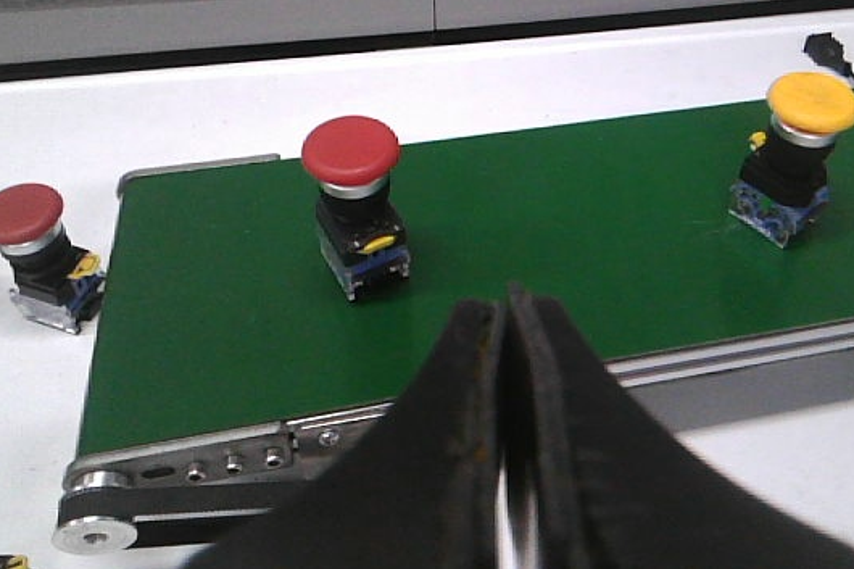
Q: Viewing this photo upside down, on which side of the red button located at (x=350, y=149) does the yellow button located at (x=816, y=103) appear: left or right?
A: left
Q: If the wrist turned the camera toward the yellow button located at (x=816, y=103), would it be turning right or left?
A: right
